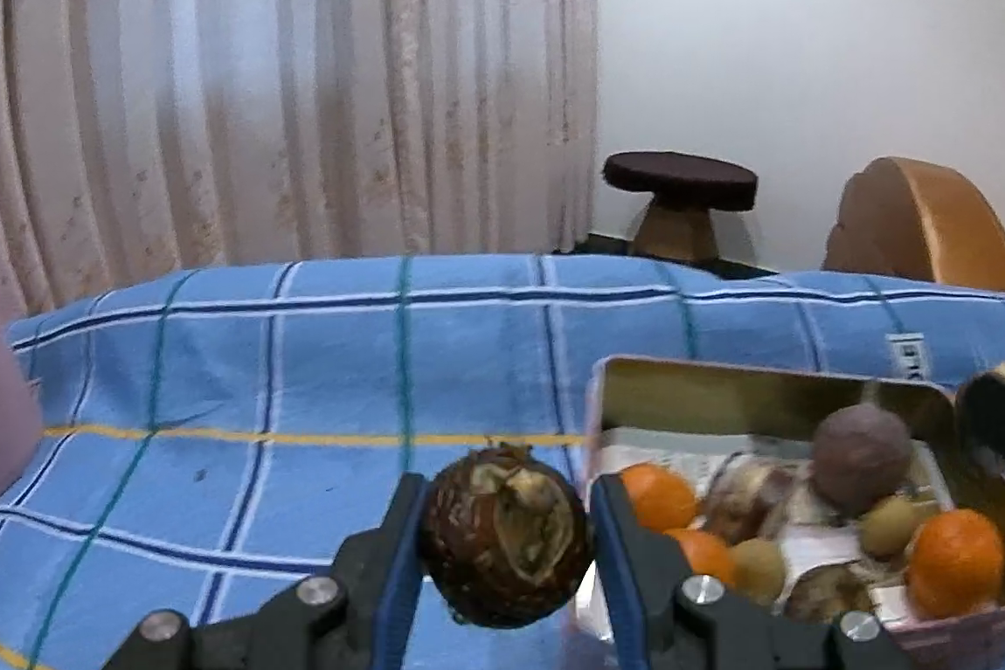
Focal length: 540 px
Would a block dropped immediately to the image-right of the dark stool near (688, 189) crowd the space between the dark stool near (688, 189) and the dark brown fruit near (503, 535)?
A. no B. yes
A
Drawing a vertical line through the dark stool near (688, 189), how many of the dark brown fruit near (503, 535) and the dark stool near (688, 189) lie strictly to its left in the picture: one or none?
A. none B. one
B
